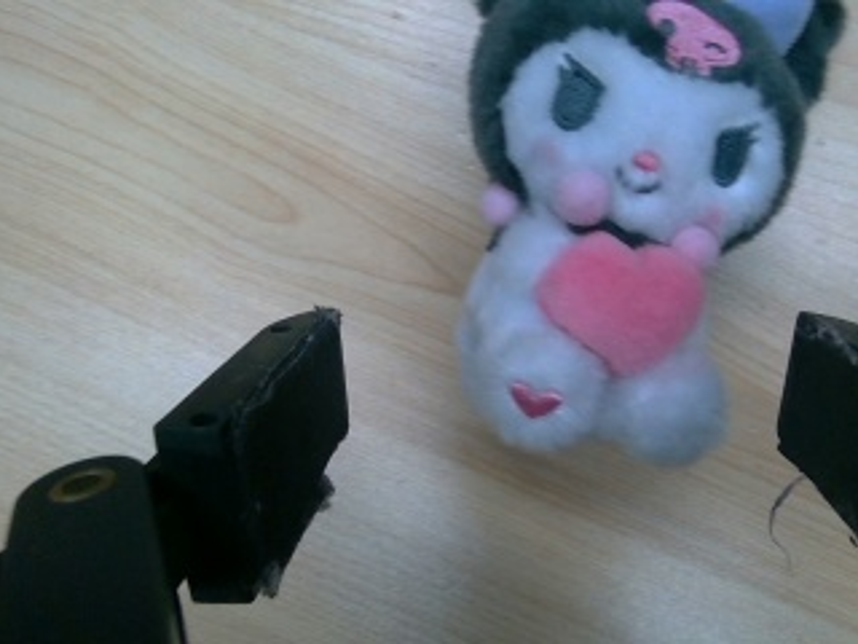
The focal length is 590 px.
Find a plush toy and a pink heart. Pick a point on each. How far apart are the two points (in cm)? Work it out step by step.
Plush toy: pixel (642, 100), depth ≈ 10.4 cm
Pink heart: pixel (620, 293), depth ≈ 10.2 cm
Difference in the image plane ≈ 3.5 cm
Depth difference = 10.4 - 10.2 = 0.2 cm
Distance = √(difference in the image plane² + depth difference²) = √(3.5² + 0.2²) = 3.5 cm
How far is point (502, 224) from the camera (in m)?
0.117
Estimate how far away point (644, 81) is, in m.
0.104
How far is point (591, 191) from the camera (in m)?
0.105
